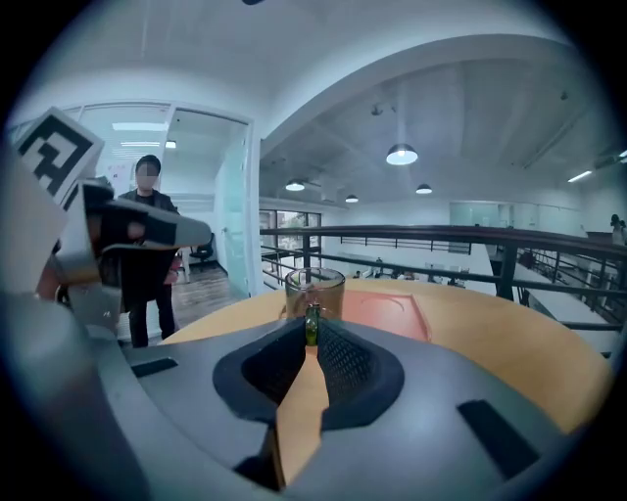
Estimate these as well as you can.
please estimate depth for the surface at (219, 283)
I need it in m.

2.526 meters

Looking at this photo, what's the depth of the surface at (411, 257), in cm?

506.5 centimeters

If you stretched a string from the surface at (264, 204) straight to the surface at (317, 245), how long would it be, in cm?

330.4 centimeters

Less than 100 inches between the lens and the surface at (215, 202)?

no

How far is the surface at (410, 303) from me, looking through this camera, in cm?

25.0 centimeters

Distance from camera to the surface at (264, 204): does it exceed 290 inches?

no

